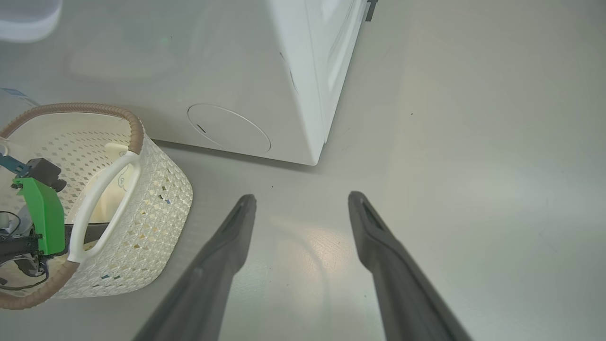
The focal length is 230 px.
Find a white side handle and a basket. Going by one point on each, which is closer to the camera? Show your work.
White side handle: at (78, 256), depth ≈ 18.5 cm
Basket: at (68, 131), depth ≈ 33.5 cm
Comparison: 18.5 < 33.5
Closer: white side handle
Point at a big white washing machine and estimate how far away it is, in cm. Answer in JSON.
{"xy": [224, 69], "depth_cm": 18.4}
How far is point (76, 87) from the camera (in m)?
0.286
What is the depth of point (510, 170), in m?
0.277
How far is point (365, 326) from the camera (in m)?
0.232
